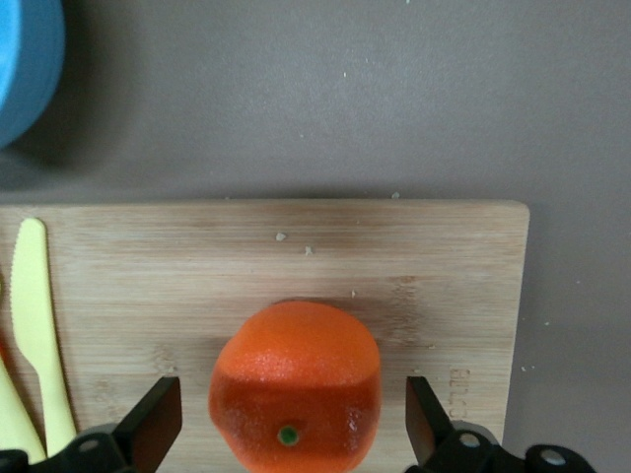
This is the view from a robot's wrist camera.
(1) Were the wrist camera rolled upside down about its lens axis, would the orange at column 296, row 386 show up to the right or left of the pale yellow knife at column 40, row 325? Format: JSON
Solution: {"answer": "left"}
(2) From the camera's angle, does the orange at column 296, row 386 head right if it's pushed at the pale yellow knife at column 40, row 325? Format: JSON
Solution: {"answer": "no"}
